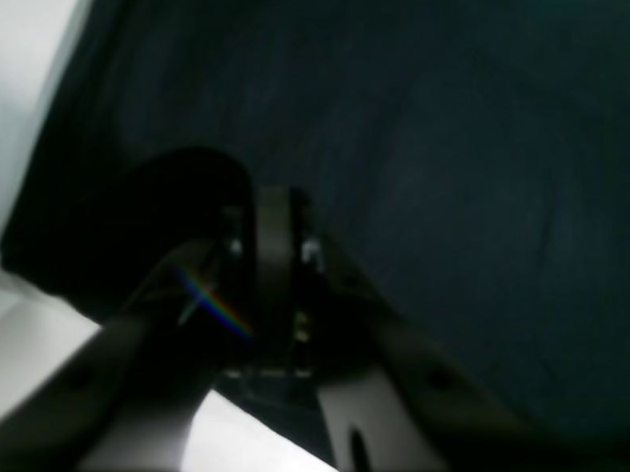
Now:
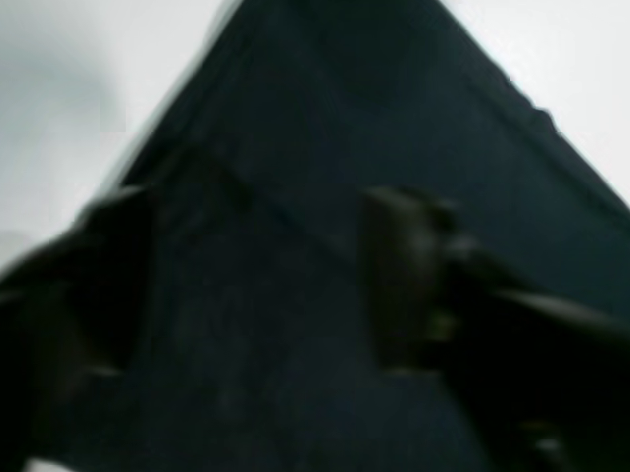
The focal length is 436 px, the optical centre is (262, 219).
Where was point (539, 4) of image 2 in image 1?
out of view
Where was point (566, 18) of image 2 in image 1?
out of view
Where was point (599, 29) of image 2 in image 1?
out of view
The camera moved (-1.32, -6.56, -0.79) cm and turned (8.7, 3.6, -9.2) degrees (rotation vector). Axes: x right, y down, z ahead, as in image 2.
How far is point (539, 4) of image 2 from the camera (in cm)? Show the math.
In image 1: out of view, so can't triangulate
Estimated depth ≈ 37.0 cm
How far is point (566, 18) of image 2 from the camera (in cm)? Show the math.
In image 1: out of view, so can't triangulate
Estimated depth ≈ 38.3 cm
